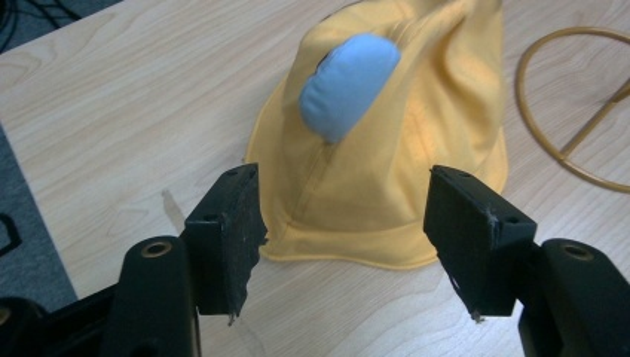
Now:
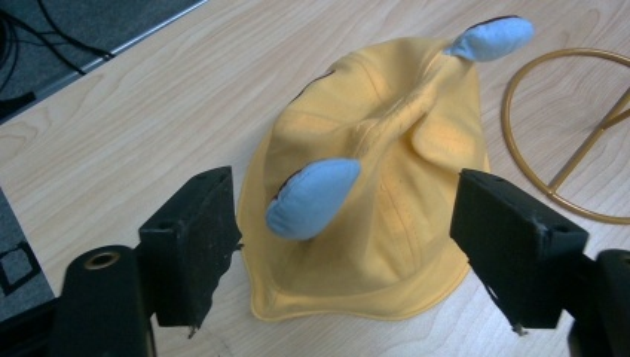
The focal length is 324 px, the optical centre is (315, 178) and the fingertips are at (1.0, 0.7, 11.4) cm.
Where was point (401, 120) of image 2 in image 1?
[443, 18]
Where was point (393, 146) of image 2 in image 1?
[423, 65]
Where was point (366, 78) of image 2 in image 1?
[395, 5]
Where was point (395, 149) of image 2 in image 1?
[425, 69]
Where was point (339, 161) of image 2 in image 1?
[382, 39]
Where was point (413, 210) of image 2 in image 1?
[436, 139]
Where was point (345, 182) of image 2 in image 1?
[387, 61]
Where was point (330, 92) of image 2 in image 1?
[358, 15]
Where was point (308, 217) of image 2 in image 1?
[346, 94]
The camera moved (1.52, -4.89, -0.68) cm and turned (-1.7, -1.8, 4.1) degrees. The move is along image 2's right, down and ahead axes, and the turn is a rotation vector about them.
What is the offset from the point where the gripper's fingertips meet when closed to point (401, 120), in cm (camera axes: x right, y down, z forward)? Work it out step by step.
Match in image 1: (443, 18)
Lens distortion: small
Without the rotation = (443, 18) rotated by (1.7, 1.8, -4.1) degrees = (445, -6)
Parallax in y = -6 - 120 = -126 px
Pixels from centre = -6 - 178 = -184 px
Depth = (focal length * move down - pixels from centre * move ahead) / parallax = (324 * (-4.89) - (-184) * (-0.68)) / (-126) = (-1584.36 - 125.12) / (-126) = -1709.48 / (-126) = 13.6 cm
Right of the camera = (x - centre x) * depth / focal length = (401 - 315) * 13.6 / 324 = 3.6 cm
Down from the camera = (y - centre y) * depth / focal length = (120 - 178) * 13.6 / 324 = -2.4 cm
Offset = (right, down, depth) - fingertips = (3.6, -2.4, 13.6) - (1.0, 0.7, 11.4) = (2.6, -3.1, 2.2) cm
Between the fingers? no
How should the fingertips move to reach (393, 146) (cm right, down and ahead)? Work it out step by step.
Match in image 1: (423, 65)
Lens distortion: small
Without the rotation = (423, 65) rotated by (1.7, 1.8, -4.1) degrees = (427, 45)
Parallax in y = 45 - 146 = -101 px
Pixels from centre = 45 - 178 = -133 px
Depth = (focal length * move down - pixels from centre * move ahead) / parallax = (324 * (-4.89) - (-133) * (-0.68)) / (-101) = (-1584.36 - 90.44) / (-101) = -1674.8 / (-101) = 16.6 cm
Right of the camera = (x - centre x) * depth / focal length = (393 - 315) * 16.6 / 324 = 4.0 cm
Down from the camera = (y - centre y) * depth / focal length = (146 - 178) * 16.6 / 324 = -1.6 cm
Offset = (right, down, depth) - fingertips = (4.0, -1.6, 16.6) - (1.0, 0.7, 11.4) = (3.0, -2.3, 5.2) cm
Between the fingers? no
